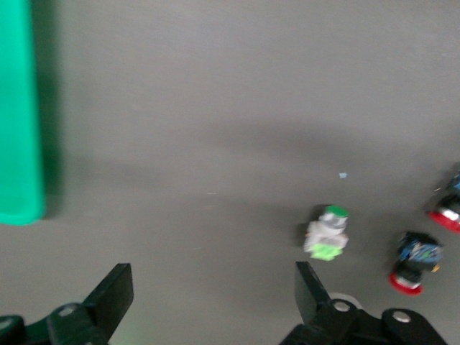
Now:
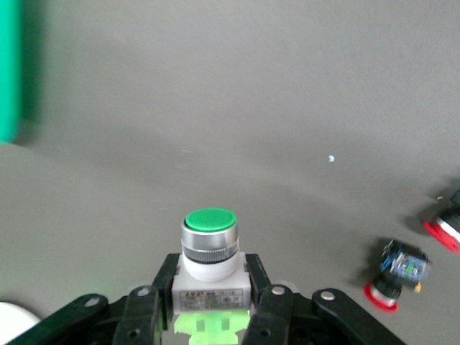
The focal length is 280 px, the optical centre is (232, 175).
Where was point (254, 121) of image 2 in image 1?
[270, 157]
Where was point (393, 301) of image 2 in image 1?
[418, 284]
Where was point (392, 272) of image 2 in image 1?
[411, 260]
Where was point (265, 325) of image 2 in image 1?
on the gripper
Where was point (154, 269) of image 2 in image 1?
[195, 305]
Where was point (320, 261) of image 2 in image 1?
[347, 263]
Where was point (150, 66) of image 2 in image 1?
[168, 127]
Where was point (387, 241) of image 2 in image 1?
[400, 234]
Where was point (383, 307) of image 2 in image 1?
[409, 291]
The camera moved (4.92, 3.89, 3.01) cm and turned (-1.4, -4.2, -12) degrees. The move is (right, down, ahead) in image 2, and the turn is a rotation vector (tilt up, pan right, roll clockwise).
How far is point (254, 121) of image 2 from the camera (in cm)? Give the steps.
In image 1: (270, 157)
Lens distortion: small
Without the rotation = (270, 157) rotated by (1.4, 4.2, 12) degrees = (295, 160)
Shift in x = 295 - 254 = 41 px
Pixels from centre = 295 - 232 = 63 px
Depth = (focal length × move right - pixels from centre × move ahead) / shift = (280 × 4.92 - 63 × 3.01) / 41 = (1377.6 - 189.63) / 41 = 1187.97 / 41 = 29.0 cm
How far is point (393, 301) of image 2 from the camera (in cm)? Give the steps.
In image 1: (418, 284)
Lens distortion: small
Without the rotation = (418, 284) rotated by (1.4, 4.2, 12) degrees = (419, 321)
Shift in x = 419 - 393 = 26 px
Pixels from centre = 419 - 232 = 187 px
Depth = (focal length × move right - pixels from centre × move ahead) / shift = (280 × 4.92 - 187 × 3.01) / 26 = (1377.6 - 562.87) / 26 = 814.73 / 26 = 31.3 cm
